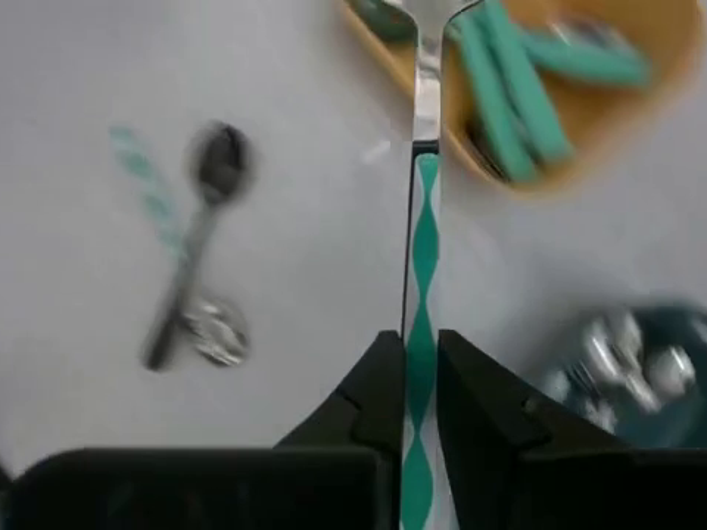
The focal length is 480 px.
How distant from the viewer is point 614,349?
11.84 inches

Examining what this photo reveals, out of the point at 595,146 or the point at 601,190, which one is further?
the point at 601,190

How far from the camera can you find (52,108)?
329 millimetres

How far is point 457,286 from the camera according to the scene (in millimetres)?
340

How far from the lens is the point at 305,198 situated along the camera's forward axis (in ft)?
1.10

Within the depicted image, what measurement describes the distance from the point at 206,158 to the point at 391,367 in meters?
0.28

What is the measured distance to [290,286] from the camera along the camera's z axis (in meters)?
0.34

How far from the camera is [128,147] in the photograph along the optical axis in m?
0.33

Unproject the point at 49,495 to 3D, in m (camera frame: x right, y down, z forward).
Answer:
(-0.023, 0.017, 0.036)

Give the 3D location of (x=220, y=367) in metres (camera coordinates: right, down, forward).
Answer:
(-0.095, 0.073, 0.341)

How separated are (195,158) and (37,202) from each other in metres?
0.11

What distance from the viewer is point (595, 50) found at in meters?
0.29

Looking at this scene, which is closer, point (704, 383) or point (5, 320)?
point (704, 383)

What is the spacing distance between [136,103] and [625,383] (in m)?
0.38

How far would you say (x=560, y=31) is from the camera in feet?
1.03

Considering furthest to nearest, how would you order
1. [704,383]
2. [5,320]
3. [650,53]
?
[5,320] > [704,383] > [650,53]

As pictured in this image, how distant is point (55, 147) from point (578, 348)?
0.38m

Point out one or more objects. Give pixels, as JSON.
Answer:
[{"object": "patterned handle", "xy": [414, 301]}]
